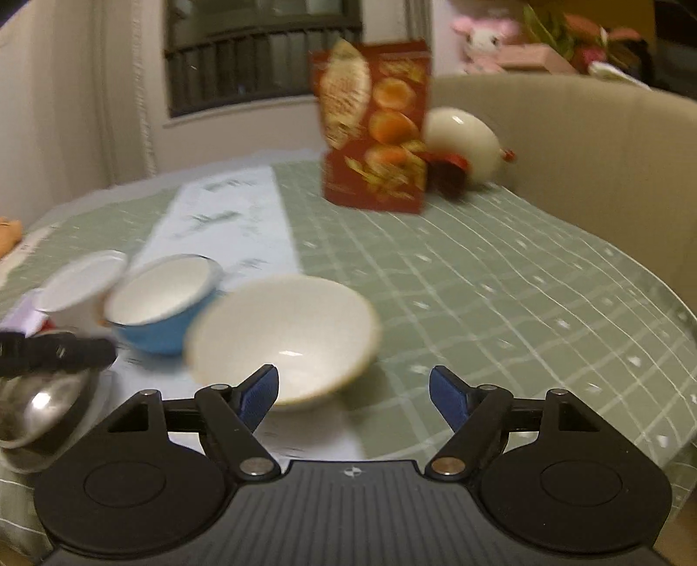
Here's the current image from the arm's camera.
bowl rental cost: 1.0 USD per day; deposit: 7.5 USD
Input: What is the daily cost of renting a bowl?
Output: Renting a bowl costs 1.0 USD per day.
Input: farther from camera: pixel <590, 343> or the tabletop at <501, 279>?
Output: The tabletop at <501, 279>.
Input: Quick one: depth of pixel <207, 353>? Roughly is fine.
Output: Approximately 24 centimetres.
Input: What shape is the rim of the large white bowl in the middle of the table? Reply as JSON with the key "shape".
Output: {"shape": "round"}
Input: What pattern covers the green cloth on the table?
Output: Pale grid lines with small flowers
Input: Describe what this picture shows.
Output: A black robot gripper faces a table with a green cloth, several bowls, a brown snack bag and a white rounded object, with a beige couch back behind it.
